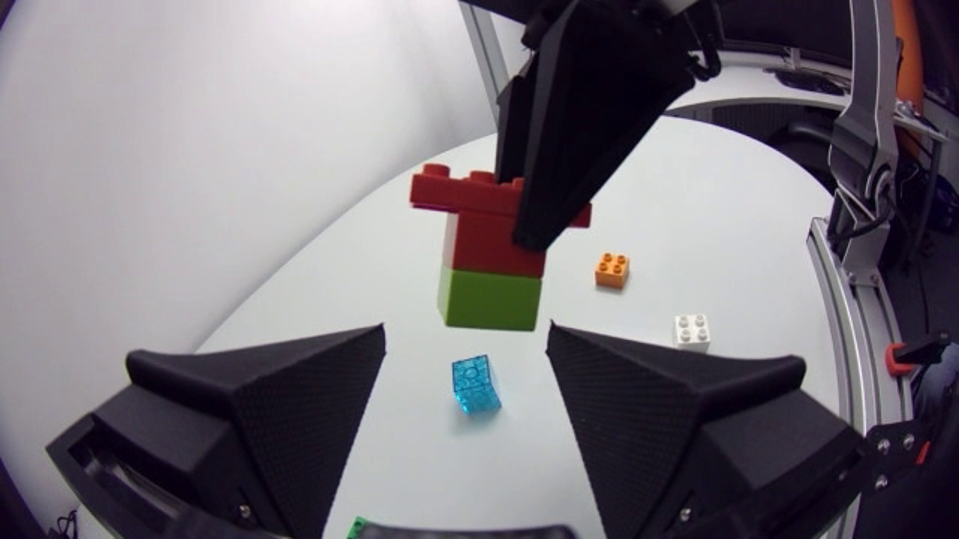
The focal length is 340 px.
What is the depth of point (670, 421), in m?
0.046
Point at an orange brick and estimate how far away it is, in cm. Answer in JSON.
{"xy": [615, 262], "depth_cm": 34.0}
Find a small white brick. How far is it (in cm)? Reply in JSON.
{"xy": [691, 324], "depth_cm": 24.3}
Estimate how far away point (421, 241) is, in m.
0.540
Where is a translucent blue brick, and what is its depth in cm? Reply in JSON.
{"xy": [474, 391], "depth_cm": 25.3}
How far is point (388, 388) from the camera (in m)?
0.318
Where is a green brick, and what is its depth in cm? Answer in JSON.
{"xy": [487, 300], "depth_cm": 11.0}
